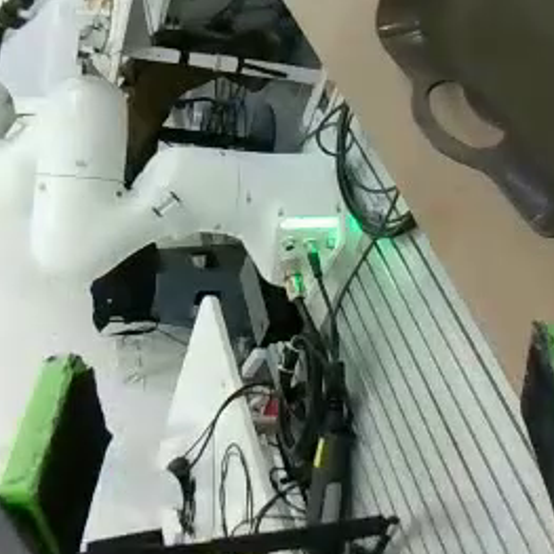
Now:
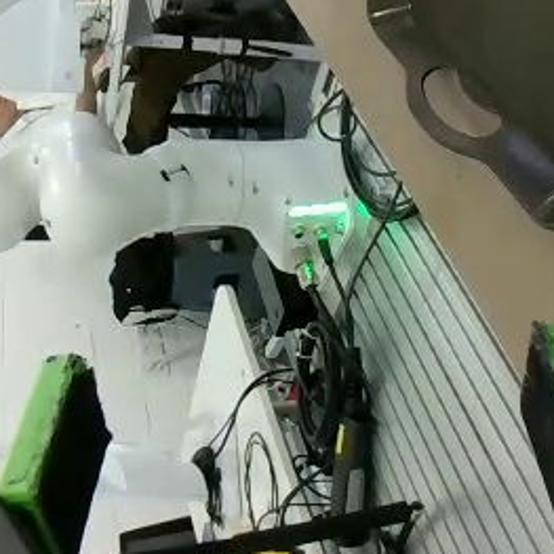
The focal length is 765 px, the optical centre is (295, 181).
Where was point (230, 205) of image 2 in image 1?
[224, 213]
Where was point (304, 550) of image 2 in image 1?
out of view
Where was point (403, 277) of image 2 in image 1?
[390, 292]
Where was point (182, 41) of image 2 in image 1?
[179, 55]
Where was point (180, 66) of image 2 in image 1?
[174, 81]
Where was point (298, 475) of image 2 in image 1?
[274, 486]
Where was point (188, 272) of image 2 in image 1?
[169, 287]
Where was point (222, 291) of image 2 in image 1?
[207, 302]
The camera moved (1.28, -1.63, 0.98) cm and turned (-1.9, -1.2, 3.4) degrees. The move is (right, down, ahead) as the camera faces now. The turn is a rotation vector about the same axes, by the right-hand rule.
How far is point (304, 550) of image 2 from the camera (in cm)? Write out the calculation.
In image 1: out of view, so can't triangulate
Estimated depth ≈ 93.4 cm
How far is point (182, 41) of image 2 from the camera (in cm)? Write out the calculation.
In image 1: (179, 55)
Lens distortion: small
Without the rotation = (179, 55) rotated by (1.9, 1.2, -3.4) degrees = (187, 36)
Shift in x = 187 - 182 = 5 px, too small to triangulate
Estimated depth ≈ 266.7 cm
